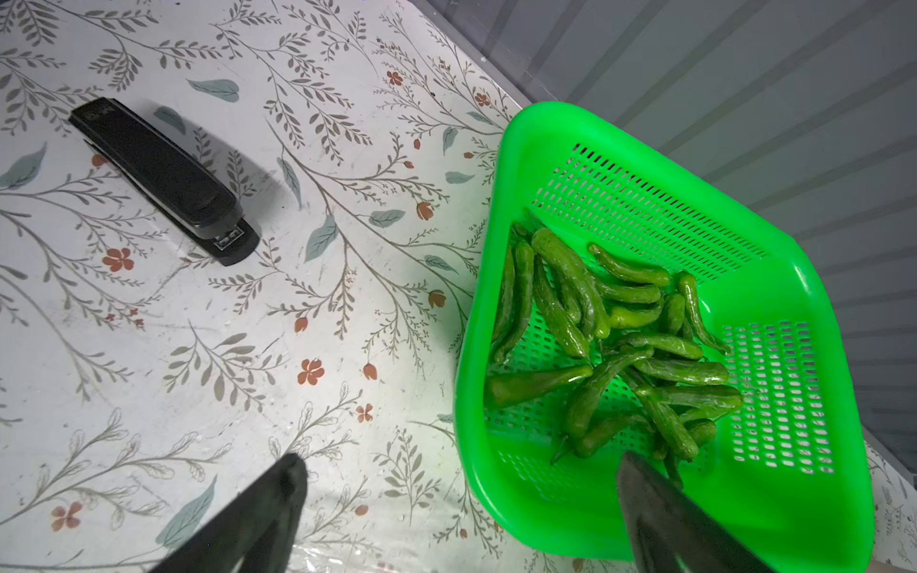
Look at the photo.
**Question:** Say whether the green basket at pixel (778, 480) is less than 17cm from the pincer tips.
**Answer:** no

**Question:** How far does the arm still need to advance before the fingertips are even with the small green pepper at pixel (645, 275)? Roughly is fine.
**Answer:** 24cm

**Question:** does the gripper need to shift right to line up with the small green pepper at pixel (645, 275)
**Answer:** yes

